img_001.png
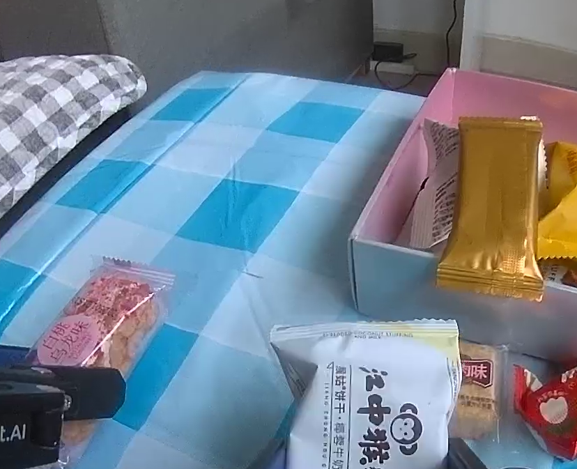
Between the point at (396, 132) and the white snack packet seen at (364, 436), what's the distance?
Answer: about 0.269 m
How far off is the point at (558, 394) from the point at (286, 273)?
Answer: about 0.146 m
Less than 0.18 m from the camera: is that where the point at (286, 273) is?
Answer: no
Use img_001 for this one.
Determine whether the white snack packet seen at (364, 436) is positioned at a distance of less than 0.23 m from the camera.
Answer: yes
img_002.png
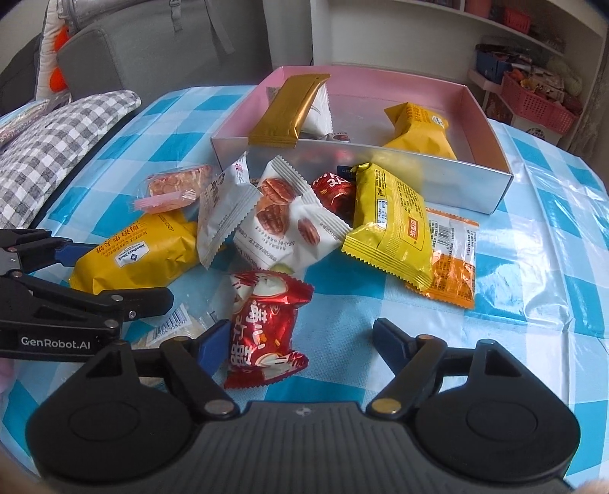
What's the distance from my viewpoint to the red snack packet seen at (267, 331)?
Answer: about 0.128 m
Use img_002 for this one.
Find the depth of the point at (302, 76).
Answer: about 0.232 m
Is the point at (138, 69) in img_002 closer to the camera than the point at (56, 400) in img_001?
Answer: no
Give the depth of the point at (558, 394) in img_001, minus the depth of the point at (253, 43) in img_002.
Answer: -0.625 m
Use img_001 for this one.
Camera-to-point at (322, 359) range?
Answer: about 0.140 m
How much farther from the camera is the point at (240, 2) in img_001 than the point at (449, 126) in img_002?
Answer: 0.337 m
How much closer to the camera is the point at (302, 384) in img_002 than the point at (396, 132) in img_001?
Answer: 0.209 m
